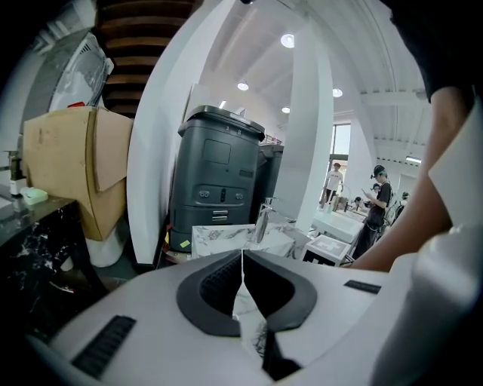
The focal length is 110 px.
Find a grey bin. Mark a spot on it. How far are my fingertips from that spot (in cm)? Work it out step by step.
Where the fingertips would meet: at (249, 246), depth ≈ 11.0 cm
Grey bin: at (213, 184), depth ≈ 65.4 cm
Ahead = object depth - fingertip depth = 65.4 - 11.0 = 54.4 cm
Right of the fingertips ≈ -16.8 cm
Down from the fingertips ≈ -11.3 cm
Straight-line distance = sqrt(ahead^2 + right^2 + down^2) = sqrt(54.4^2 + (-16.8)^2 + (-11.3)^2) = 58.0 cm
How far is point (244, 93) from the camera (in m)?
3.711
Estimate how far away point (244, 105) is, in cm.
381.5
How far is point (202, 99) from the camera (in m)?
1.315
